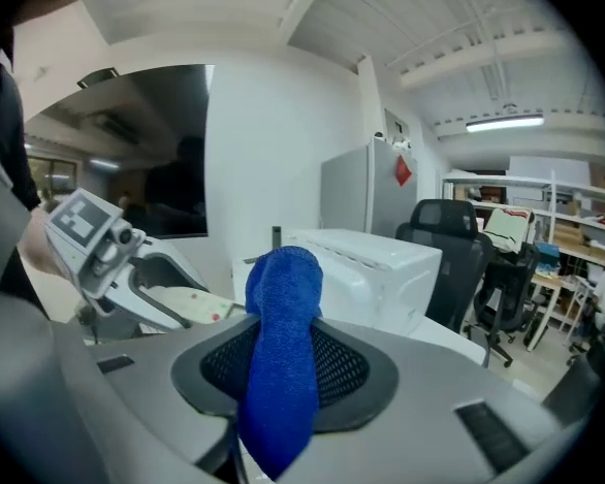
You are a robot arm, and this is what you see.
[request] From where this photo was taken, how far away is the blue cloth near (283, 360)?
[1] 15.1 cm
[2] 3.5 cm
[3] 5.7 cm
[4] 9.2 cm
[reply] 4
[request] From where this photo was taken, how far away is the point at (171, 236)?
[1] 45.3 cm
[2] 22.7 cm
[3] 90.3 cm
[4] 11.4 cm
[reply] 1
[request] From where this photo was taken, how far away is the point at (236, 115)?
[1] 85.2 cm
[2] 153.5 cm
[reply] 1
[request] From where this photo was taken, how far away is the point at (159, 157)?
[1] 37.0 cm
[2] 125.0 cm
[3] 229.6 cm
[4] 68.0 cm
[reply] 1
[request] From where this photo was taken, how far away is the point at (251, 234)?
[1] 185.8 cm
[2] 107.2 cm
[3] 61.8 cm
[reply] 2
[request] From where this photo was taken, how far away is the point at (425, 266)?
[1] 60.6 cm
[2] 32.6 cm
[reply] 2
